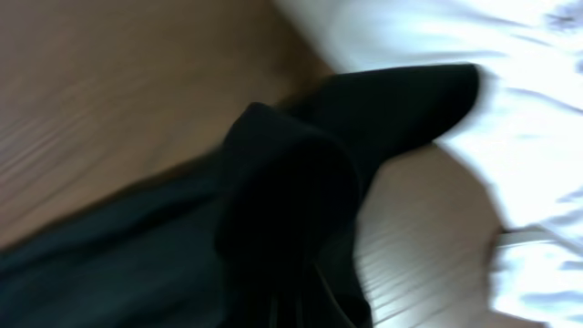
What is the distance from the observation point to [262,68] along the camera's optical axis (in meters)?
0.189

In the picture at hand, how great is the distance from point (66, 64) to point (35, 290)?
182 millimetres

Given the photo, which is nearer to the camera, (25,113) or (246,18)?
(246,18)

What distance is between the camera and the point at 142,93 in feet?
0.665

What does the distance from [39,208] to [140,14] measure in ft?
0.557

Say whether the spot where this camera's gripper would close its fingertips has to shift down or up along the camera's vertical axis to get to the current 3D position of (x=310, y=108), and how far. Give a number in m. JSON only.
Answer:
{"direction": "up", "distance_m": 0.069}

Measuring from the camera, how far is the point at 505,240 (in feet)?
0.602

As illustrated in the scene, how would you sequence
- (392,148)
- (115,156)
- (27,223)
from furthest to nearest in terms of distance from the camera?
1. (27,223)
2. (115,156)
3. (392,148)

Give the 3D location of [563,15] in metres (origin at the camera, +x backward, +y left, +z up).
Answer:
(-0.158, -0.148, 0.079)

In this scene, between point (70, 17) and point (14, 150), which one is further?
point (14, 150)

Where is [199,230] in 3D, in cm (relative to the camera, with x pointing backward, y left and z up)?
(-21.0, 6.3, -4.9)

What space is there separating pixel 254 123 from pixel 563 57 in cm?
17.9

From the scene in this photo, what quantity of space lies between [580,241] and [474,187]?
0.063 m

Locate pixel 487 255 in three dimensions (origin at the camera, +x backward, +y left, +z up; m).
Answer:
(-0.189, -0.129, -0.060)

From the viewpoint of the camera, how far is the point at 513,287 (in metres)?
0.187

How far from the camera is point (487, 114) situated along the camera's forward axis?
17.2cm

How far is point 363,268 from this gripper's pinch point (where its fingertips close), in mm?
125

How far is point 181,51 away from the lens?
194 mm

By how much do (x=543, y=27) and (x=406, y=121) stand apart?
0.086 meters

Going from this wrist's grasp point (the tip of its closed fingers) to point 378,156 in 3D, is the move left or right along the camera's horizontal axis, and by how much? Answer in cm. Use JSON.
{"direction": "right", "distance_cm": 5.6}

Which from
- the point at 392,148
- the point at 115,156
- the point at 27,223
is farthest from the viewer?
the point at 27,223

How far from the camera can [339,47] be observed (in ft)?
0.590

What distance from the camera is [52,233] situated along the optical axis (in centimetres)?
23.1

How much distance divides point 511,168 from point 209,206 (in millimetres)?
194

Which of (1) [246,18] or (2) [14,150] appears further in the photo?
(2) [14,150]

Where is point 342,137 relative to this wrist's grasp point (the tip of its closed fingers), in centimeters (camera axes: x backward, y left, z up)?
(-8.9, -3.3, 5.1)

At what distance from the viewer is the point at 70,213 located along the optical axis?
22.7 centimetres
